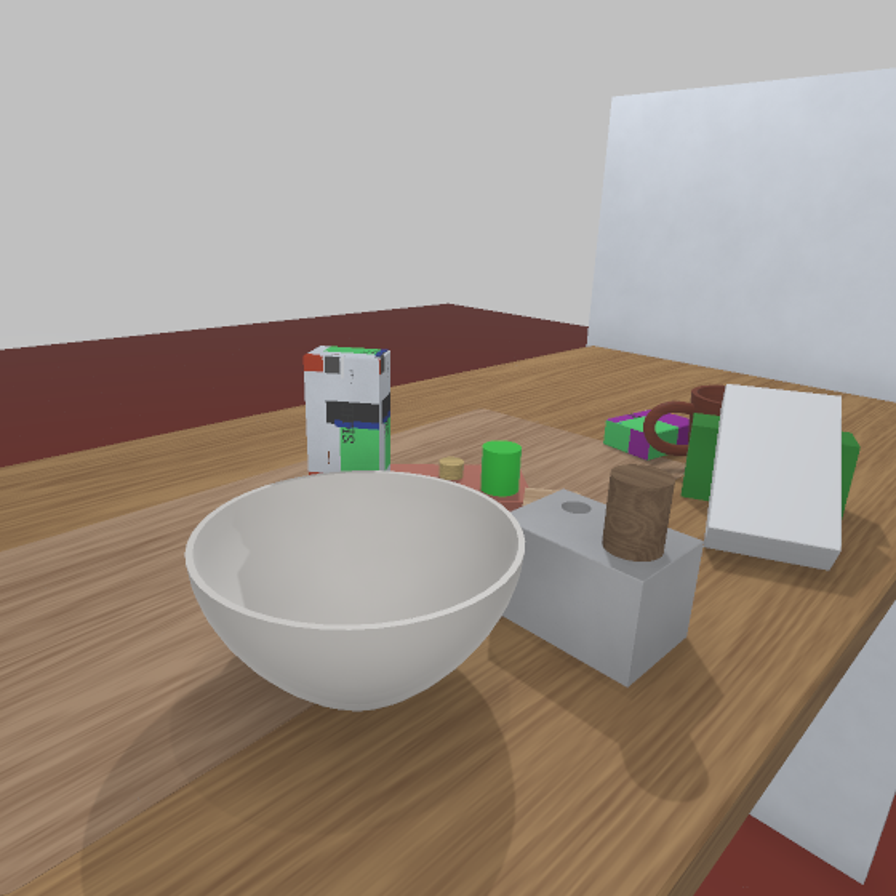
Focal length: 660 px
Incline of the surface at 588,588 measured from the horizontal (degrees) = 90
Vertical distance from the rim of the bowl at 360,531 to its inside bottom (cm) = 7.0
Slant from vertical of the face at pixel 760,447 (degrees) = 54
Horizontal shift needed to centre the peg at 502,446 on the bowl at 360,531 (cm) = 20.3
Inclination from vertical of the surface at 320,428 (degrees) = 0
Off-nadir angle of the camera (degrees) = 70
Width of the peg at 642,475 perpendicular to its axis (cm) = 2.9
